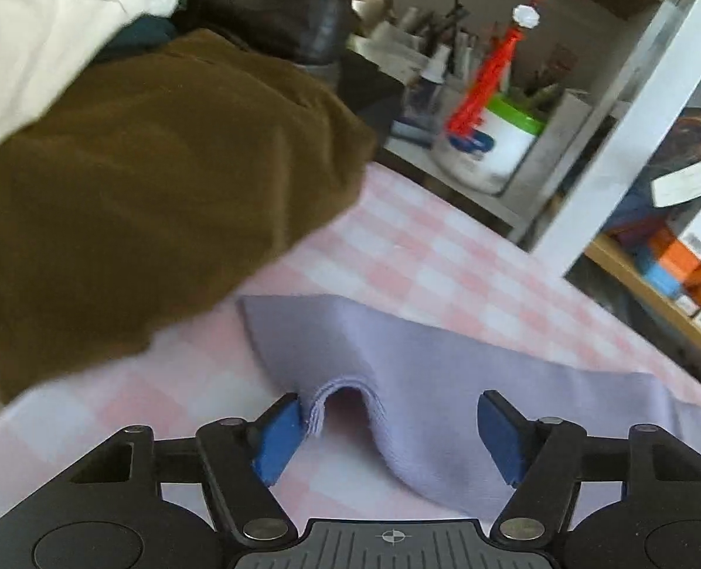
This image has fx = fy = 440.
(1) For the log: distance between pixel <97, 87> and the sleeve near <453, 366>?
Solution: About 235 millimeters
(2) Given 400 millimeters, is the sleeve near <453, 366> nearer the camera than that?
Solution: Yes
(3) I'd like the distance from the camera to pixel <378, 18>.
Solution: About 405 millimeters
